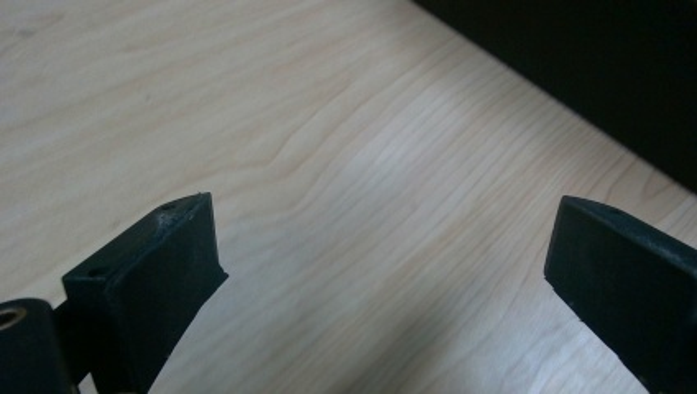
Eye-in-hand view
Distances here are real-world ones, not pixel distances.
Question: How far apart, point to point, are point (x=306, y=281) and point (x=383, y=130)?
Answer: It comes to 0.080 metres.

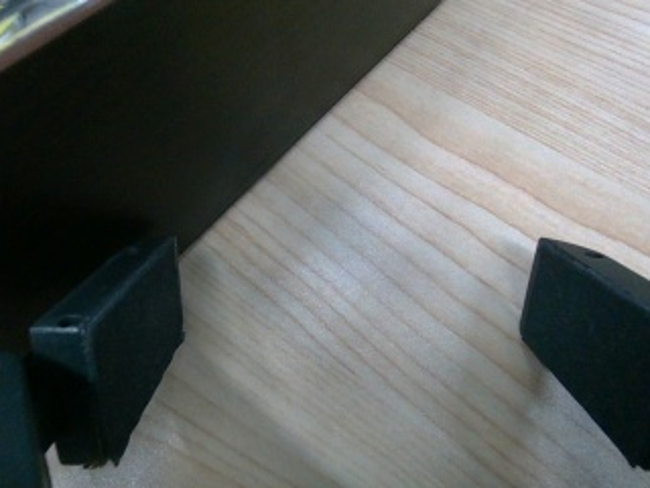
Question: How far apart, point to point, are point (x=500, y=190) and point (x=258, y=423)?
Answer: It comes to 0.086 metres.

